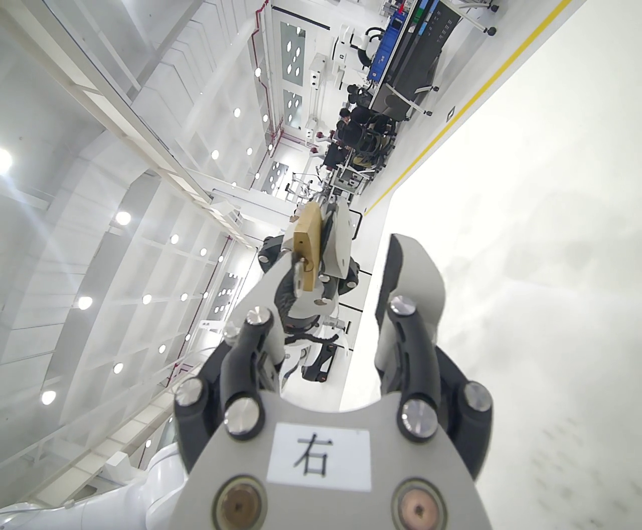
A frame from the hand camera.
Prompt: Estimate depth: the point at x=566, y=298. [cm] Round it. Write numbers in words.
Response: Sixteen centimetres.

Prompt: Is the point at x=283, y=83 more distant from the camera than 780 centimetres? Write 1 for yes and 0 for no.
Response: 0

Prompt: Camera distance of the point at x=485, y=170? [cm] Round it. Write numbers in words.
Response: Thirty centimetres.

Prompt: How far into the scene is the point at x=107, y=443, counting from the camera? [cm] Round it. Write numbers in words.
Response: Three hundred seventy-two centimetres.

Prompt: Next, the distance between the point at x=566, y=298 and the point at x=458, y=80. [cm] Round it. Write numbers in words.
Response: Two hundred ninety-seven centimetres.

Prompt: Depth estimate for the point at x=458, y=80, please. [cm] Round it. Write numbers in words.
Response: Two hundred twenty-eight centimetres.

Prompt: Which is at less depth: the point at x=163, y=88 or the point at x=273, y=319?
Response: The point at x=273, y=319.

